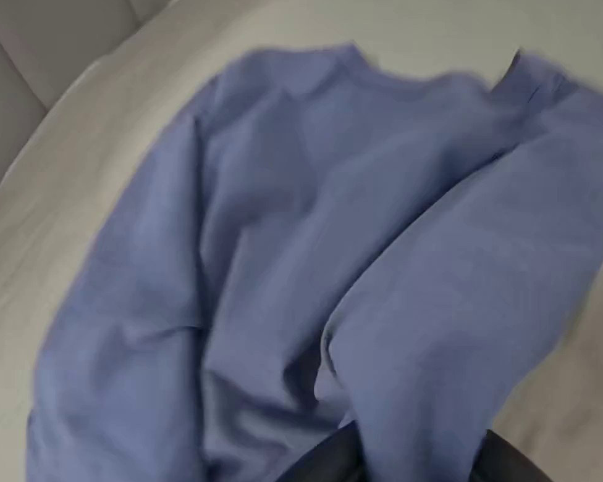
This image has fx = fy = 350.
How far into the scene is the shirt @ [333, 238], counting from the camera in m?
Approx. 0.163 m.
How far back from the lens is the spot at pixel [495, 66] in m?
Approx. 0.199 m.
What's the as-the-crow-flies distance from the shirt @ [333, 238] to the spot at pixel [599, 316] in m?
Approx. 0.131 m.
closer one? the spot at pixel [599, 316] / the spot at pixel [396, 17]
The spot at pixel [599, 316].
